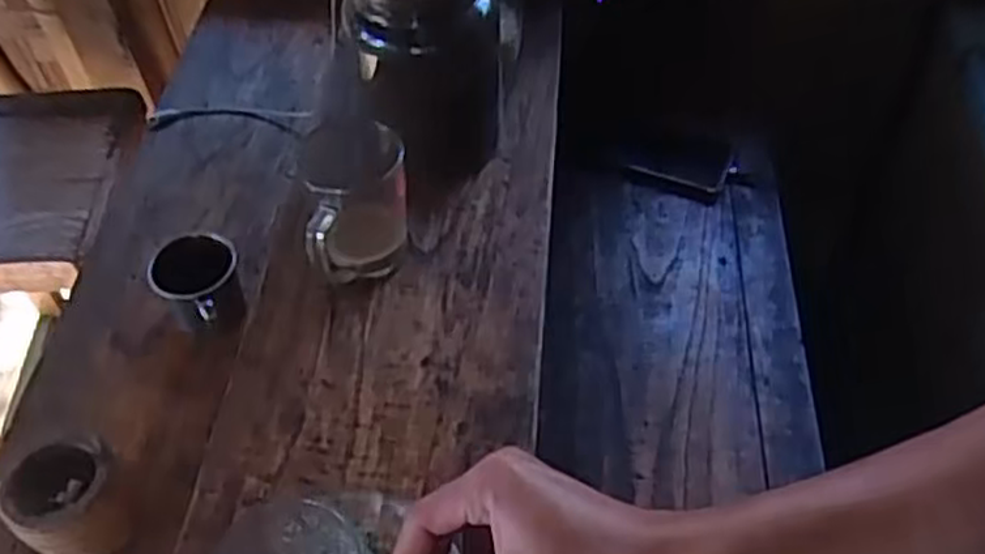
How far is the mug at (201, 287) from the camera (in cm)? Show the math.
Edges: (146, 281), (237, 281)
True size ≈ 7.9 cm
Apparent size = 237 - 146 = 91 px
Focal length ≈ 890 px
Distance from the camera = focal length × true size / apparent size = 890 × 7.9 / 91 = 77.3 cm
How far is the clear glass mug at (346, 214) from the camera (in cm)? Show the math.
Edges: (363, 124), (363, 279)
True size ≈ 10.1 cm
Apparent size = 279 - 124 = 155 px
Distance from the camera = focal length × true size / apparent size = 890 × 10.1 / 155 = 58.0 cm
